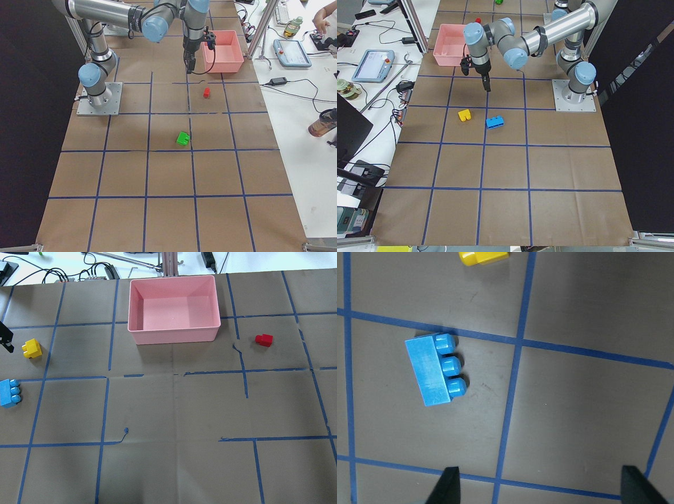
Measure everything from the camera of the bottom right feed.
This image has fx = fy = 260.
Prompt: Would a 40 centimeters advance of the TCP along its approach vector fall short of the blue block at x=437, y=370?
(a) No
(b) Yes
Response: a

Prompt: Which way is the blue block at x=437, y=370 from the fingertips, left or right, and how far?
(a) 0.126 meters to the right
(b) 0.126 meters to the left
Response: b

